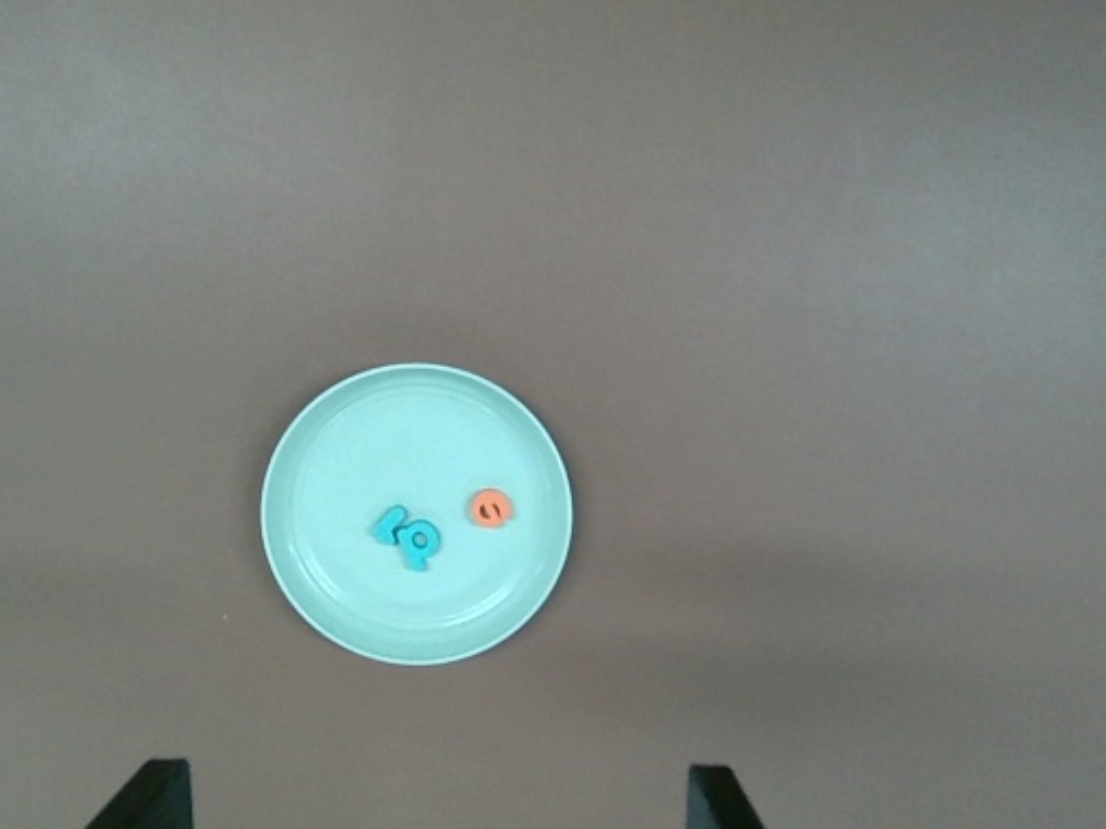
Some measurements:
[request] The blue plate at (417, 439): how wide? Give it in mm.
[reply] ~197 mm
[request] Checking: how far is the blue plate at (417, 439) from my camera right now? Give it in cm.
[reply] ~54.8 cm
